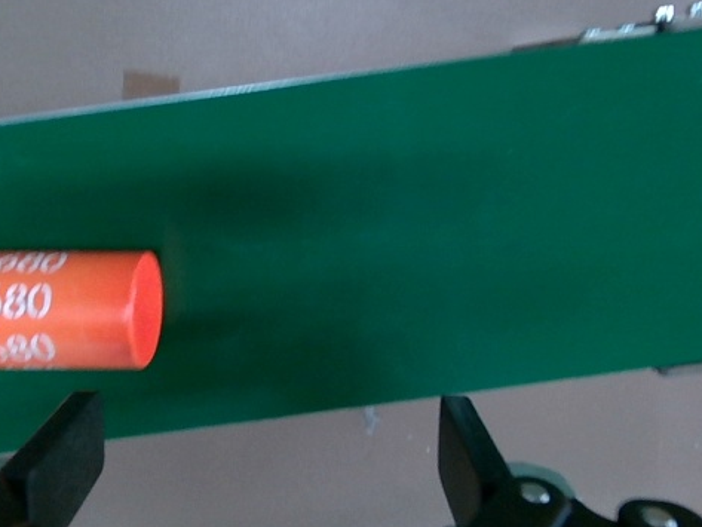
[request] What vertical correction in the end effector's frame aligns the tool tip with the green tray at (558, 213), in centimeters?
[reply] 4.5 centimeters up.
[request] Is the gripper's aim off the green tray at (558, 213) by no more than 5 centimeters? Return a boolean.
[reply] False
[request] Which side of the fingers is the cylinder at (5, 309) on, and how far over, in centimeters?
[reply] 10.0 centimeters to the left.
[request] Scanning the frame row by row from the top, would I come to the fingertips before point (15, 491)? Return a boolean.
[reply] True.
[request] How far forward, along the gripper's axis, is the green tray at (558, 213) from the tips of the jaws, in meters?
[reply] 0.086 meters.
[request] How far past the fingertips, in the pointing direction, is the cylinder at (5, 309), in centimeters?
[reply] 4.5 centimeters.
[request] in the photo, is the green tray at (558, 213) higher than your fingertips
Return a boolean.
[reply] True.
